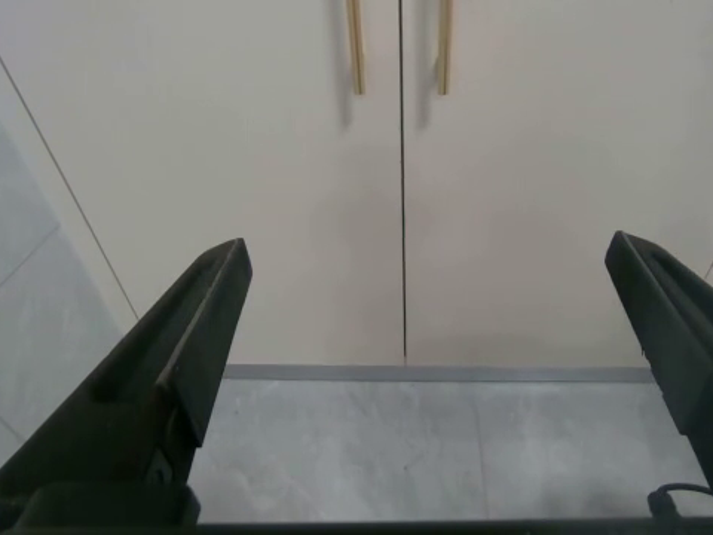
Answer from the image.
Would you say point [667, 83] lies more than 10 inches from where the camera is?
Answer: Yep
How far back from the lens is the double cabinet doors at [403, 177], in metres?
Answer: 0.555 metres
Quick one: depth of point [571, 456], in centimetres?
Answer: 72.4 centimetres
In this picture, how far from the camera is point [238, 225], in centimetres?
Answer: 61.1 centimetres
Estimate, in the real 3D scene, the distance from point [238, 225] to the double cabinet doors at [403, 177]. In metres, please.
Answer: 0.214 metres
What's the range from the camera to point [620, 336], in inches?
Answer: 27.1 inches
